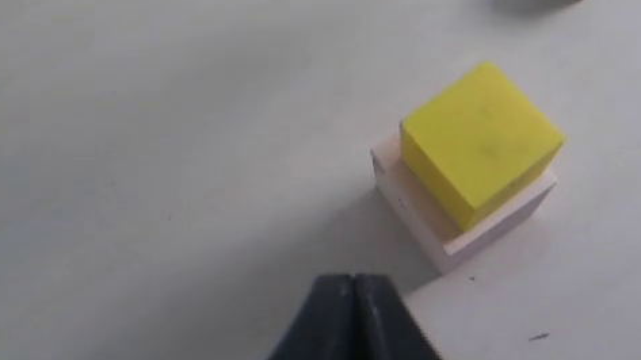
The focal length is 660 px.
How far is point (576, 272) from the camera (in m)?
0.447
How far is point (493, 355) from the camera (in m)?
0.434
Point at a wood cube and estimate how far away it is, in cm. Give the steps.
Pixel: (477, 142)
Opposite edges: (425, 185), (529, 101)
Size in the image = √((529 − 425)² + (185 − 101)²) = 134 px
Real size ≈ 7.2 cm
Depth = focal length × real size / size in the image = 660 × 7.2 / 134 = 35.5 cm
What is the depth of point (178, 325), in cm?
45.7
